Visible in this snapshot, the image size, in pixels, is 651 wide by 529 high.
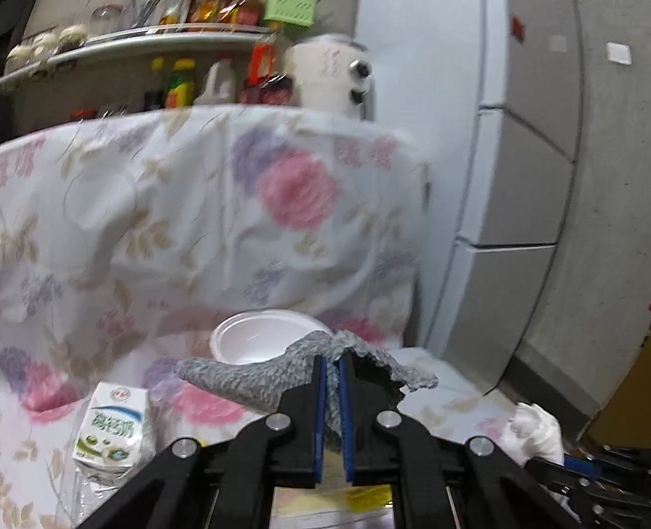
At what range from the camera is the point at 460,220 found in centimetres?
52.9

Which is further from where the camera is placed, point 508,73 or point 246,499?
point 508,73

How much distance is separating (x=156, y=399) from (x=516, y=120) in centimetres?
73.3

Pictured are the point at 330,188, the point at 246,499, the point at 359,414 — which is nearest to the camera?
the point at 246,499

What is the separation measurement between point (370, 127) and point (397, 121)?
273 millimetres

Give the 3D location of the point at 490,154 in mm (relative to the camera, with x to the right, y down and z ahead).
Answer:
(287, -201, 443)

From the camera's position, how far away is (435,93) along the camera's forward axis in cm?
52.7

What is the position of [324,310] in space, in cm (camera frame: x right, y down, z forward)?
(-0.1, 6.7, 43.6)

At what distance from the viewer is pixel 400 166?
1.434 feet

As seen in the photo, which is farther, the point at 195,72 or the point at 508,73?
the point at 195,72

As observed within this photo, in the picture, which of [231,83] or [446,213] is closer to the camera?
[446,213]

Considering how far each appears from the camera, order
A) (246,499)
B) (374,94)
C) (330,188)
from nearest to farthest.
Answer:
(246,499), (330,188), (374,94)

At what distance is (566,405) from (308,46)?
1.383m

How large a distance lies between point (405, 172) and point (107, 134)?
0.421 metres

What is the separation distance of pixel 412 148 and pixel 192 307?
40.9 cm

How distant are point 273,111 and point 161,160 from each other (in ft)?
0.543

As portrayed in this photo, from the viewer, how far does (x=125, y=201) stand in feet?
0.888

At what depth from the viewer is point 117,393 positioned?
23.6 centimetres

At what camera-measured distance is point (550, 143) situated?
51.2 centimetres

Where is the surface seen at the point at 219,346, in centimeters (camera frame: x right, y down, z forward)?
(-12.4, 9.4, 32.3)

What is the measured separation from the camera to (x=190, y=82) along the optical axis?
582 mm

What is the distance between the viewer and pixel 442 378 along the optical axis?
0.383 m

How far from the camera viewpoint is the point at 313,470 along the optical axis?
2.26 inches
